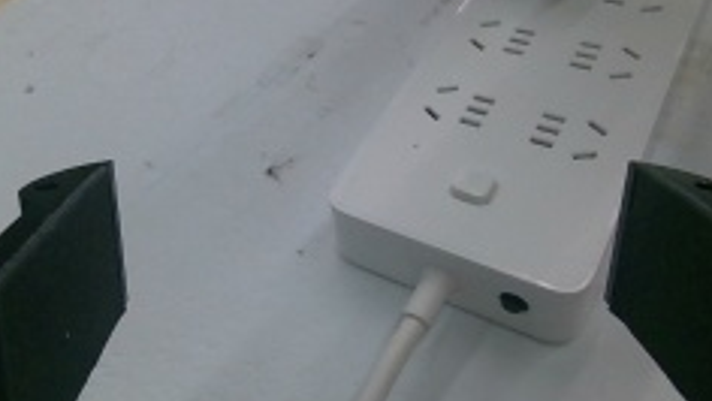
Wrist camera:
[request] Give me the direct distance from the spot at column 375, row 345 to the white power strip at pixel column 529, row 134.
[reply] Approximately 88 mm
[request] From this vantage point, how far off is the spot at column 562, row 254?
[reply] Approximately 196 mm
[request] Estimate the distance between the camera and the white power strip at pixel column 529, row 134.
[reply] Approximately 227 mm
[request] Tell me the distance between the camera and the spot at column 411, row 140.
[reply] Approximately 232 mm
